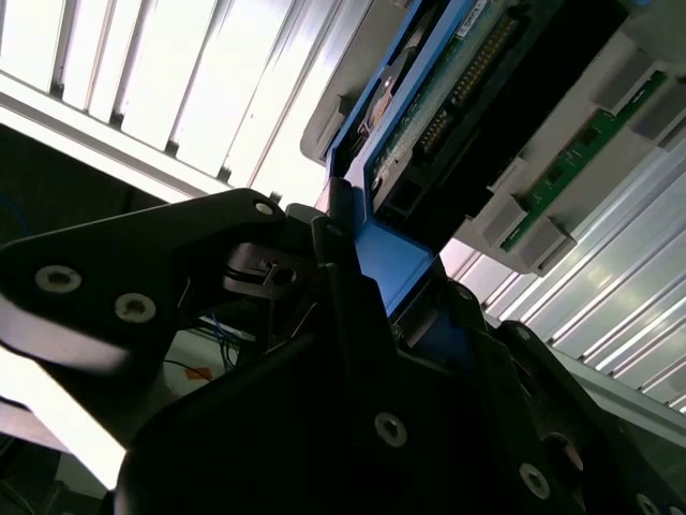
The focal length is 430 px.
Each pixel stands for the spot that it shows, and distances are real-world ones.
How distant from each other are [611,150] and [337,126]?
185 mm

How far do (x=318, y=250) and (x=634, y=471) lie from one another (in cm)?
8.3

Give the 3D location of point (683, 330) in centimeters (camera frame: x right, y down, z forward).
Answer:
(30.3, 6.7, 37.3)

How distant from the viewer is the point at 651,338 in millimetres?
378

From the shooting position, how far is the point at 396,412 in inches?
2.70

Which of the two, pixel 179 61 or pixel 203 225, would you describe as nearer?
pixel 203 225

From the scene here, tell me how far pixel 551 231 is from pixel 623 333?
0.15 m

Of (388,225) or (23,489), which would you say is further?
(23,489)

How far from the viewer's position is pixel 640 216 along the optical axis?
31.5 cm

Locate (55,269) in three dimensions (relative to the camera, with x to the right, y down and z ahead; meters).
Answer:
(-0.047, 0.002, 0.068)

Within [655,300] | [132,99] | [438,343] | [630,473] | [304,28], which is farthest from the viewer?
[655,300]

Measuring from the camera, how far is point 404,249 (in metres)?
0.13

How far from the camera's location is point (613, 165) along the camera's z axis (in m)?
0.29

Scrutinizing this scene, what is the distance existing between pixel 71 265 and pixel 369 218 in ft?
0.27

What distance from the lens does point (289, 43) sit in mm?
261

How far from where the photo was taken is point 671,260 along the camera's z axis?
33.4cm

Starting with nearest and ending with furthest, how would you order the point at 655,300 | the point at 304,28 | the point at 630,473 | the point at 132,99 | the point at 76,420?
1. the point at 76,420
2. the point at 630,473
3. the point at 304,28
4. the point at 132,99
5. the point at 655,300

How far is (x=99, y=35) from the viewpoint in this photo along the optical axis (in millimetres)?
262

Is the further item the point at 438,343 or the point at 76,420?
the point at 438,343

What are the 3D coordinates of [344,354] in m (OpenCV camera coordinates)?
(0.000, 0.017, 0.074)

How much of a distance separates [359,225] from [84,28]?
9.77 inches

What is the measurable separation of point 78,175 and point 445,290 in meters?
1.34

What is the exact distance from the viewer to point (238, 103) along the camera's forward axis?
0.28m
